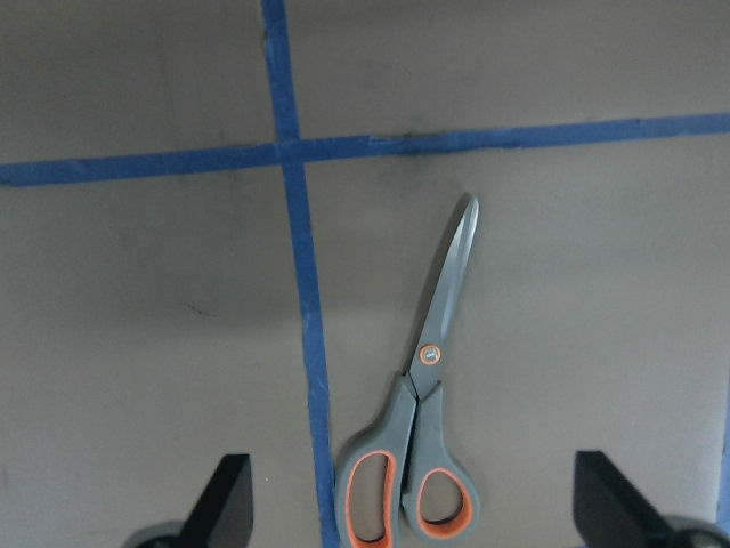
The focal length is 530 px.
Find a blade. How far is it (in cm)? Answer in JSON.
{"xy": [427, 365], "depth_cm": 27.2}
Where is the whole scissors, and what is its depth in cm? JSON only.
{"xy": [406, 436], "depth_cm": 27.1}
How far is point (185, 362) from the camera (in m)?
0.259
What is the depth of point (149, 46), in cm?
22.7
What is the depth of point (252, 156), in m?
0.241
